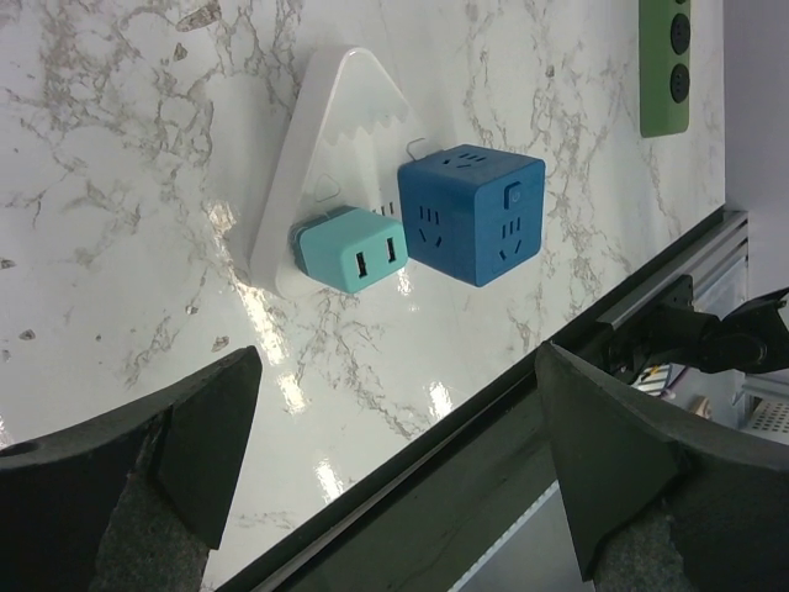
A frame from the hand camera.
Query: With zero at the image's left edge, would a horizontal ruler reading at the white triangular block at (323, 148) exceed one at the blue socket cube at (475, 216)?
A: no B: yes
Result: A
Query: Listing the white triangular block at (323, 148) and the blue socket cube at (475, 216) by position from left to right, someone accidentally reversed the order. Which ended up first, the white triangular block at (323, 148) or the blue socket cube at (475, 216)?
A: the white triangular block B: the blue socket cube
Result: B
